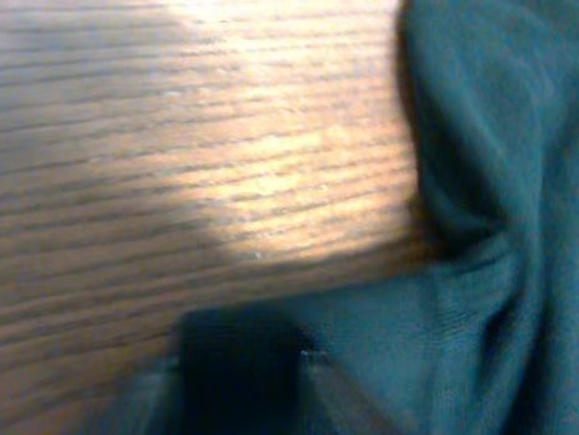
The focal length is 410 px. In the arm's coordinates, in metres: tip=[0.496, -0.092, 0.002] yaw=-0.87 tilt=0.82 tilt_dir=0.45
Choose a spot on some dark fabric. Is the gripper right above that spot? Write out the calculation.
Dark fabric: pixel (486, 345)
Going straight down, the gripper lands at: (232, 370)
Offset right in the picture: about 0.074 m
Offset up in the picture: about 0.007 m
Picture right, in the arm's axes = (cos(yaw), sin(yaw)) = (cos(-0.87), sin(-0.87)) = (0.645, -0.764)
Picture up, in the arm's axes = (-sin(yaw), cos(yaw)) = (0.764, 0.645)
Move = offset right * picture right + offset up * picture up = 0.074 * (0.645, -0.764) + 0.007 * (0.764, 0.645) = (0.053, -0.052) m
Target = tip + move = (0.496, -0.092) + (0.053, -0.052) = (0.549, -0.144) m
Distance to move = sqrt(0.053^2 + (-0.052)^2) = 0.074 m
Lined up (within 0.02 m)? 0.074 >= 0.02, so no
